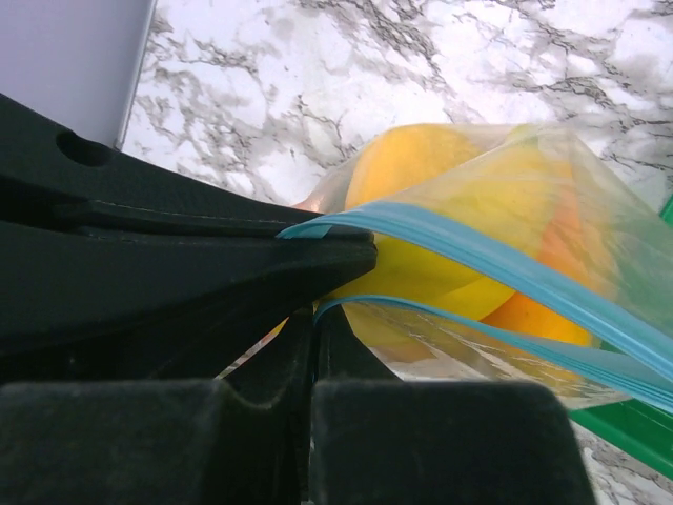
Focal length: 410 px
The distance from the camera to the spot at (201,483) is 3.3 cm.
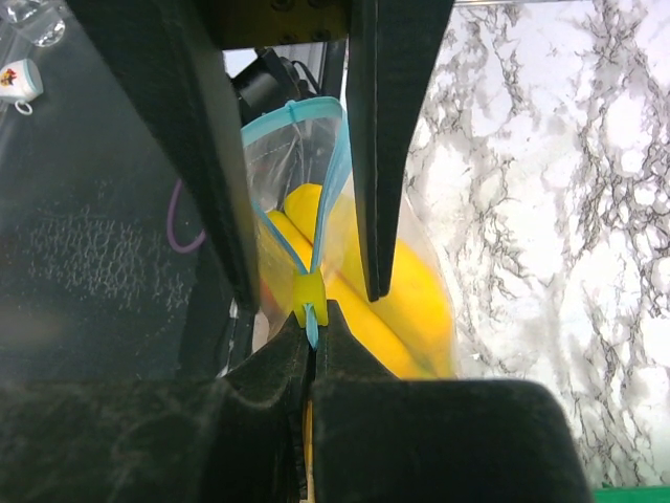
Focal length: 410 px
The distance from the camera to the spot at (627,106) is 49.2 cm.
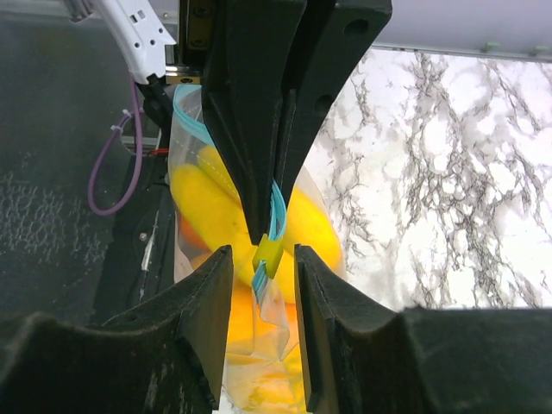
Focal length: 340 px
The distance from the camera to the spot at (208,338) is 9.6 cm.
